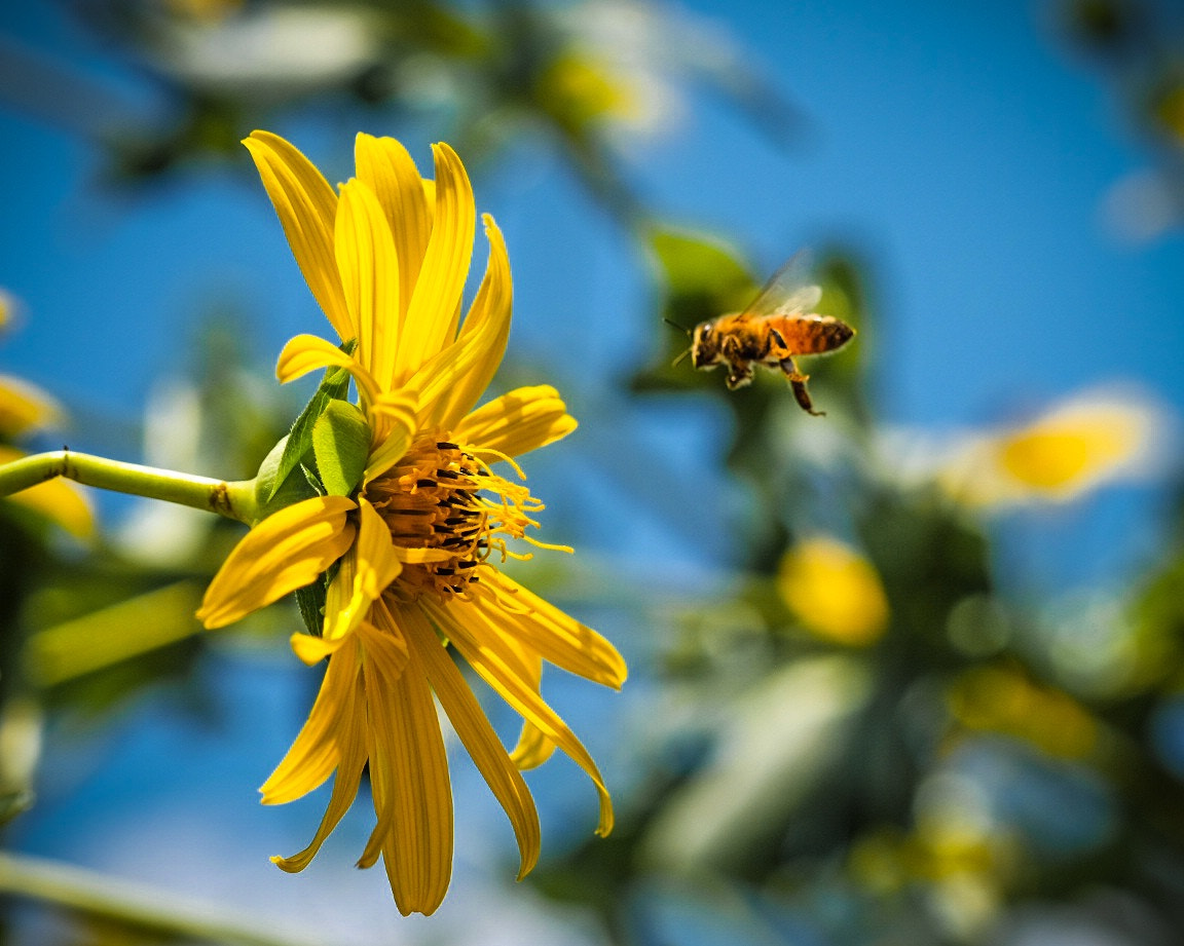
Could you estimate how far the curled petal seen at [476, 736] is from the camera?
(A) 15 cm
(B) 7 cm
(A)
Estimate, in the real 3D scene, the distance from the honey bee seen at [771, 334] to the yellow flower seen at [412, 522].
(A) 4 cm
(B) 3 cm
(A)
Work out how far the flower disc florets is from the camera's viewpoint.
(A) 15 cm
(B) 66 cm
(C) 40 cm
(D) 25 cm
(A)
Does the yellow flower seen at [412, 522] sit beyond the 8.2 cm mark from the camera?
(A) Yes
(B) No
(A)
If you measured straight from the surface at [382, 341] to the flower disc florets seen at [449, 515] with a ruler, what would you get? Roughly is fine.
2 cm
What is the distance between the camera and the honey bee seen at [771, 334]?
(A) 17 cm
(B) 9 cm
(A)
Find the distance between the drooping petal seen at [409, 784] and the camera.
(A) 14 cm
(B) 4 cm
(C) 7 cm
(A)
